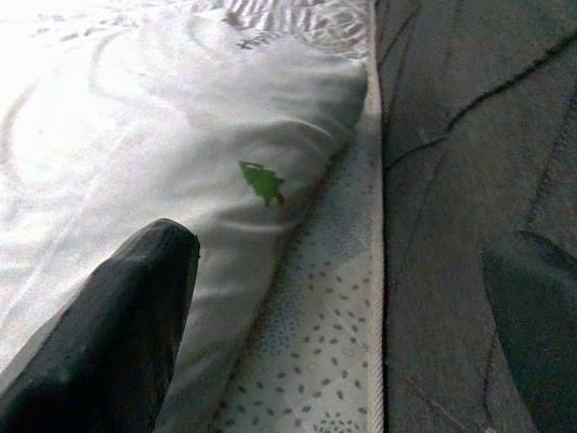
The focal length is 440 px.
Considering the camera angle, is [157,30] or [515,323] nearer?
[515,323]

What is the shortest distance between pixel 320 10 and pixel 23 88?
70.0 cm

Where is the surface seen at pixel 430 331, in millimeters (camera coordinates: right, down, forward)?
(116, 94, 353)

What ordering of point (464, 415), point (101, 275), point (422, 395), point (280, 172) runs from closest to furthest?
point (101, 275) → point (464, 415) → point (422, 395) → point (280, 172)

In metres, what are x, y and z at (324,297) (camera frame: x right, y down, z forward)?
(0.040, 0.090, 0.483)

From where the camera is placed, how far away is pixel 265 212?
1.306ft

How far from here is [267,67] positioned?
50.0 centimetres

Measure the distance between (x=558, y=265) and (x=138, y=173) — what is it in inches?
12.79

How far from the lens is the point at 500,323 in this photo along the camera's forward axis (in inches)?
3.68

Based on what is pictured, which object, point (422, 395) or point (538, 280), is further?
point (422, 395)

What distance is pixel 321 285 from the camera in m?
0.49

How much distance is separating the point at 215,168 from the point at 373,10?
78.2 cm

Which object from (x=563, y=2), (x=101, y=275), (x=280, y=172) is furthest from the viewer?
(x=280, y=172)

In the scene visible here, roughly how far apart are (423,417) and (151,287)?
1.059 ft

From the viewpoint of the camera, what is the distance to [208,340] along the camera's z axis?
1.069 feet

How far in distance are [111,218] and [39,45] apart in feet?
1.92

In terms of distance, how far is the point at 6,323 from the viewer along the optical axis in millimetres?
279

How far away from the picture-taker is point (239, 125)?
0.42 meters

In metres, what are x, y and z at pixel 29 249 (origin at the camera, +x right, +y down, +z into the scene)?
(-0.176, 0.023, 0.305)

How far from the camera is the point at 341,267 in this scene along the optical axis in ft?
1.68

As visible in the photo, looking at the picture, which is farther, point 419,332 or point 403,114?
point 403,114

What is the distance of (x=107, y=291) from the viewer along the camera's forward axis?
7.0cm

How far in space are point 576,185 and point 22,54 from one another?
2.647ft
